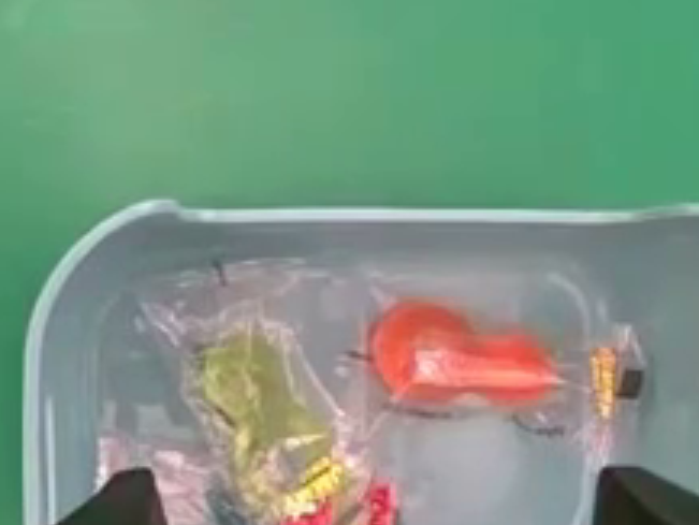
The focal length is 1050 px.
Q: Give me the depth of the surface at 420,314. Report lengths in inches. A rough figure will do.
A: ~10 in
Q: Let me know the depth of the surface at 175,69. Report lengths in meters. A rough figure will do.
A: ~0.24 m
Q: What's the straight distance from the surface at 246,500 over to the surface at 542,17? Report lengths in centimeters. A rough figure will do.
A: ~14 cm
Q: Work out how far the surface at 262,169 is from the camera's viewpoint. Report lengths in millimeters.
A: ~244 mm
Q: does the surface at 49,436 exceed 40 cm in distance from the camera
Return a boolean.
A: false
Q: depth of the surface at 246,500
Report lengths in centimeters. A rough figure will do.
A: ~22 cm
